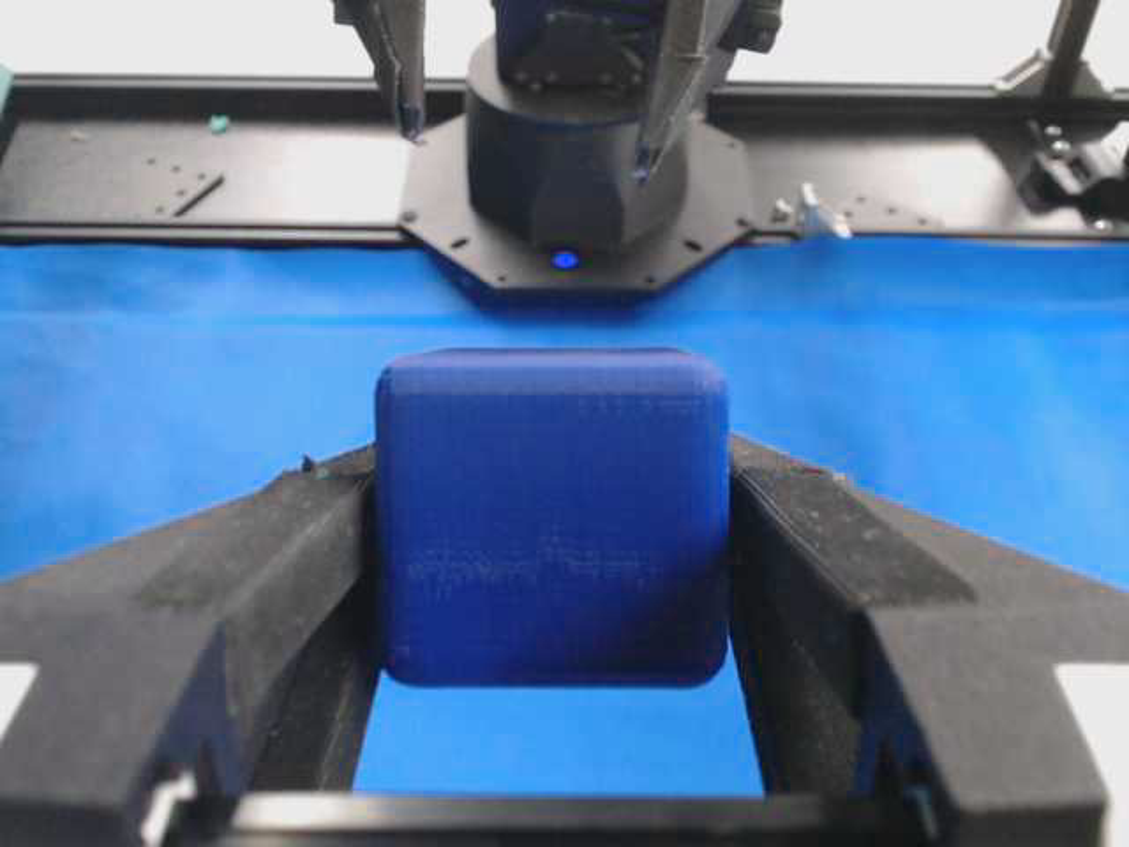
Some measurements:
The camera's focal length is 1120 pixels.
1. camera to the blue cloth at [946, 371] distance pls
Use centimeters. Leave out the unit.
57.4
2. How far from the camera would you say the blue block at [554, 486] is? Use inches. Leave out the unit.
5.3
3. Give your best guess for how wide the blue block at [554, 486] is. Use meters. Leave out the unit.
0.042
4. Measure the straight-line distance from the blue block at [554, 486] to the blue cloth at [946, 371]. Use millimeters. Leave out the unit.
485
